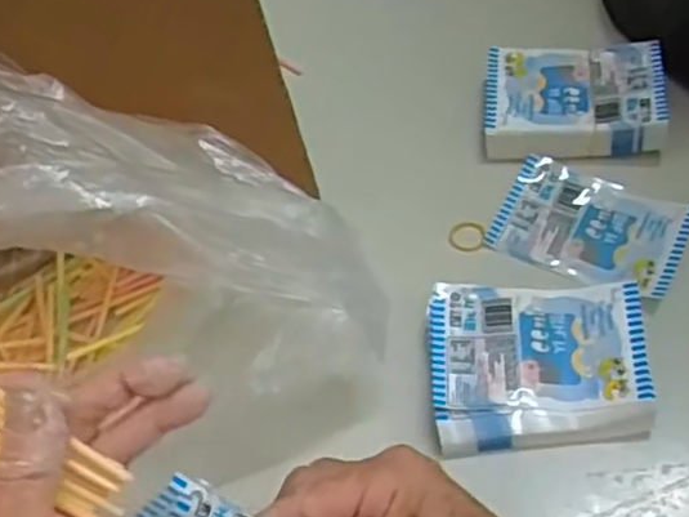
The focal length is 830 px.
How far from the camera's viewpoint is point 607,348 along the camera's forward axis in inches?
15.90

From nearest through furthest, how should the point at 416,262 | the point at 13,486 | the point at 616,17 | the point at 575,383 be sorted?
the point at 13,486 → the point at 575,383 → the point at 416,262 → the point at 616,17

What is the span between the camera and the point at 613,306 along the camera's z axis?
0.41 metres

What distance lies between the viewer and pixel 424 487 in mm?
318

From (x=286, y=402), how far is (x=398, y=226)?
134 mm

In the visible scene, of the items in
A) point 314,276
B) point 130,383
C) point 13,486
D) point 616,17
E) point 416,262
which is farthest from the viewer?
point 616,17

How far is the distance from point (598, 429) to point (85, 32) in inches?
11.66

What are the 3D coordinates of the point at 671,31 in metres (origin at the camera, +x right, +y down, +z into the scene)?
(0.197, -0.137, 0.490)

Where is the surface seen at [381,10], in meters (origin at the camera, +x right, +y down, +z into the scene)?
(0.027, -0.178, 0.599)

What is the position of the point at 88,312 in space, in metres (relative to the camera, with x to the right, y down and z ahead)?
(-0.143, 0.030, 0.478)

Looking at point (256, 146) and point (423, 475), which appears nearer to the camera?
point (423, 475)

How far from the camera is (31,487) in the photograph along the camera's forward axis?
27.6cm

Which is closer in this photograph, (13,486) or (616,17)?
(13,486)

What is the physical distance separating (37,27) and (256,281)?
143 millimetres

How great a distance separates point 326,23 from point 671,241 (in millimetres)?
292

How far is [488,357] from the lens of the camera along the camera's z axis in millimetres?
411

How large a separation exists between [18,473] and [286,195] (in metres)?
0.14

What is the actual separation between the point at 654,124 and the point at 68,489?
0.36 meters

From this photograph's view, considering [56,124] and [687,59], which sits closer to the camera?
[56,124]

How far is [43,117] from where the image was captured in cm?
29.3

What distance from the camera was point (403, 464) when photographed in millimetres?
322

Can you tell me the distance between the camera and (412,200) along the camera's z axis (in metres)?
0.50

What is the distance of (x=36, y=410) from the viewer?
281 millimetres
